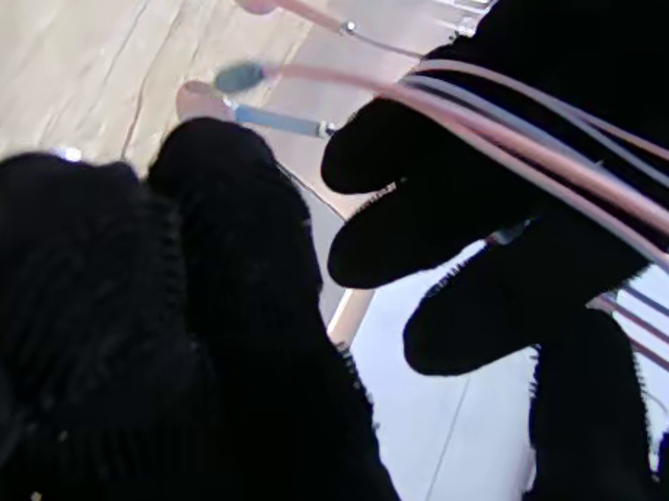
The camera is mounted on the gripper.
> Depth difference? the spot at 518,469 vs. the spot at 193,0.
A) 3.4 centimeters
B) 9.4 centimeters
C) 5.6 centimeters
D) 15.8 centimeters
D) 15.8 centimeters
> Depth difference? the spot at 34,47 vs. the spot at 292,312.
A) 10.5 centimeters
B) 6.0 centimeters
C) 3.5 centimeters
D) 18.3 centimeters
D) 18.3 centimeters
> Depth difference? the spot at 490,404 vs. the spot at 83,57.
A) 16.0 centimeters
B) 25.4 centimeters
B) 25.4 centimeters
